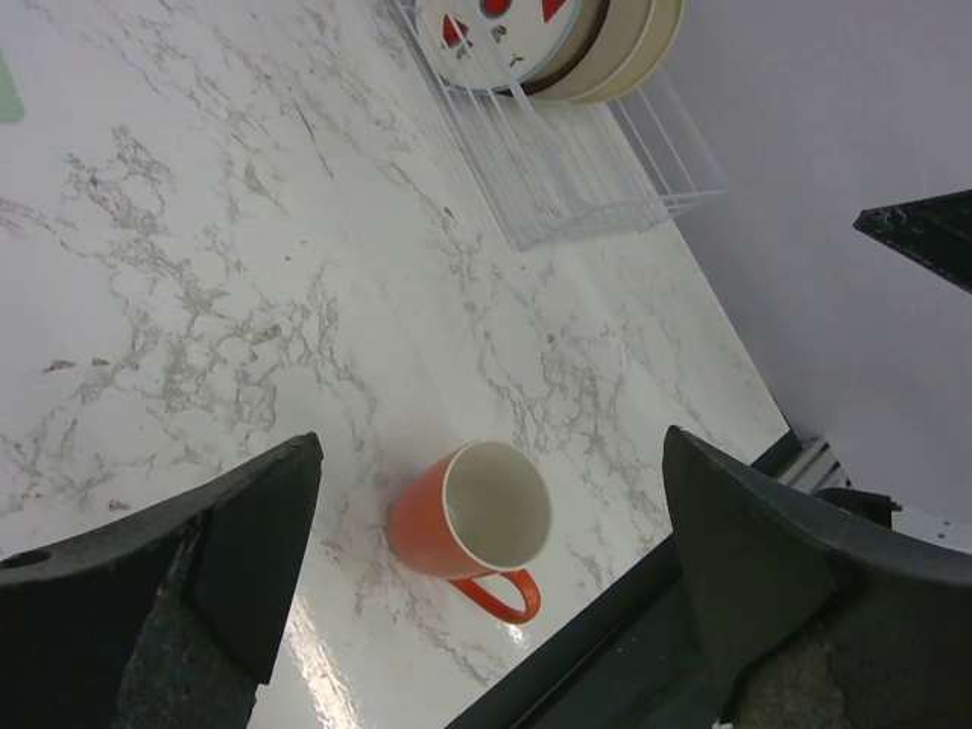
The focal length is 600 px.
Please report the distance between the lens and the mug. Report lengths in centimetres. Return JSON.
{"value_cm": 42.5}
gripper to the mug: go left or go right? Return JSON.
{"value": "left"}
